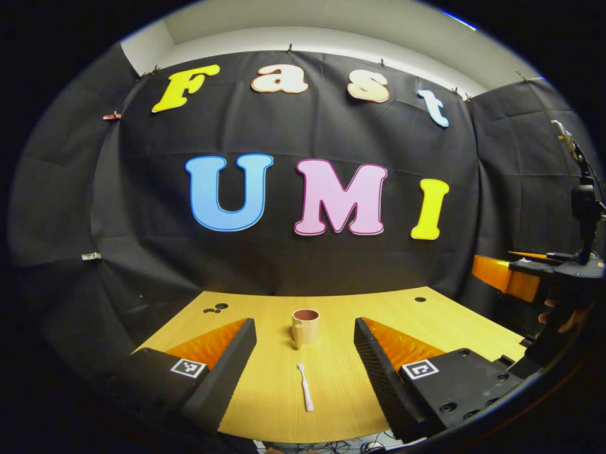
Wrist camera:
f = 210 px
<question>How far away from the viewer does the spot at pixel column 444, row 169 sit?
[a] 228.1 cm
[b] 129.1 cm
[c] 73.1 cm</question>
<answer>[c] 73.1 cm</answer>
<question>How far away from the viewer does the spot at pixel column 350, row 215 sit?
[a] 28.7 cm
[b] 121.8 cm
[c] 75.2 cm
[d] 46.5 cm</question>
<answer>[c] 75.2 cm</answer>
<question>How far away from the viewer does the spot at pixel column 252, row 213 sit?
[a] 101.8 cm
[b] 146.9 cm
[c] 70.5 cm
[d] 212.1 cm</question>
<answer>[c] 70.5 cm</answer>
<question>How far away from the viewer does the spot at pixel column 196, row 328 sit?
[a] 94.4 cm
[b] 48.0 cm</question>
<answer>[b] 48.0 cm</answer>
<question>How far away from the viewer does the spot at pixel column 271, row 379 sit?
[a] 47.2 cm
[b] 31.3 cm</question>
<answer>[b] 31.3 cm</answer>
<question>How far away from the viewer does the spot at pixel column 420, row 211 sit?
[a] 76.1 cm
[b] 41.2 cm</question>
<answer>[a] 76.1 cm</answer>
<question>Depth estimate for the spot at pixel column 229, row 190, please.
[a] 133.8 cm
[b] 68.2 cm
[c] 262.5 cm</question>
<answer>[b] 68.2 cm</answer>
